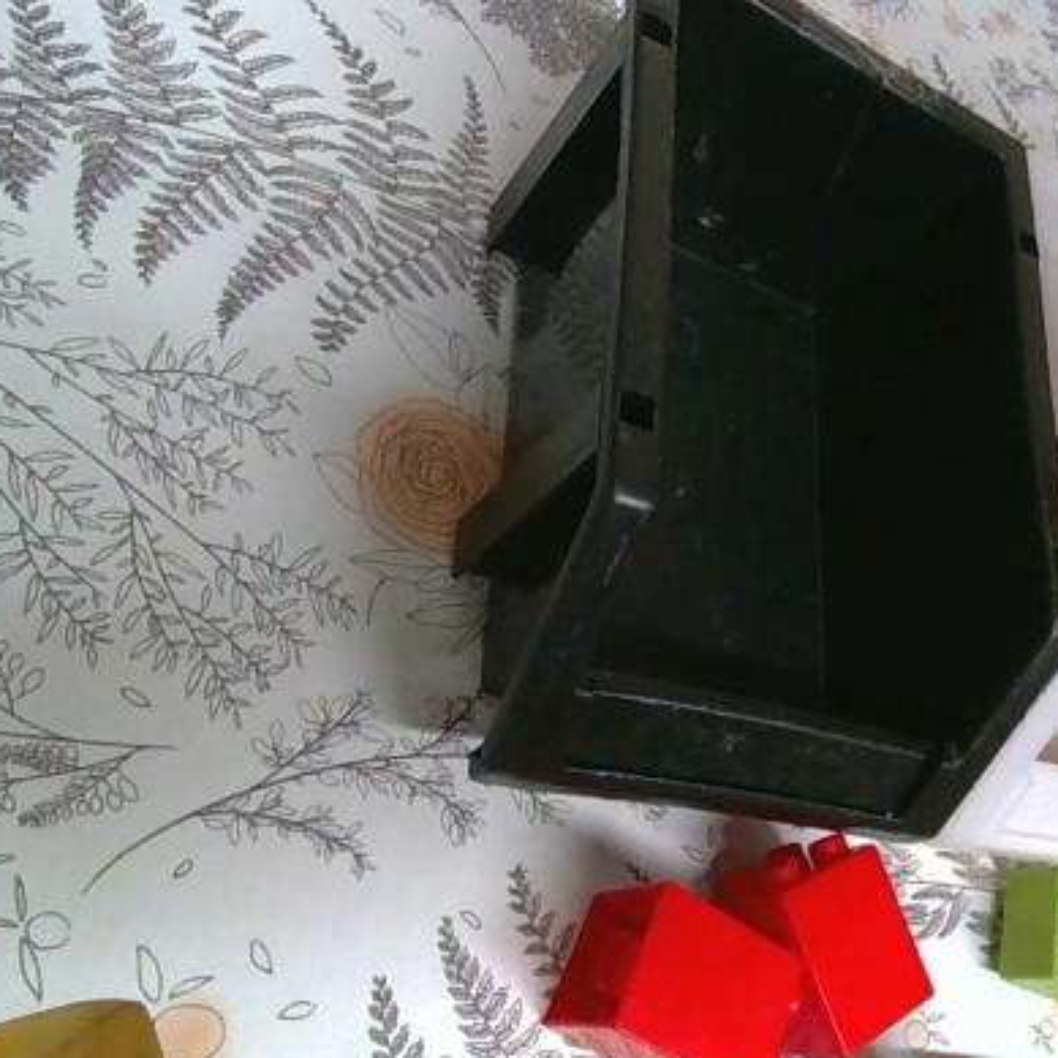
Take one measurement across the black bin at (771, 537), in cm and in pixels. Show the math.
Physical size: about 12.9 cm
Opposite edges: (513, 382), (1054, 441)
Size in the image = sqrt((1054 - 513)^2 + (441 - 382)^2) = 544 px
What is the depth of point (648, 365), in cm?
18.7
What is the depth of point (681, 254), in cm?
30.7
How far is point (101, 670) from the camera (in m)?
0.199
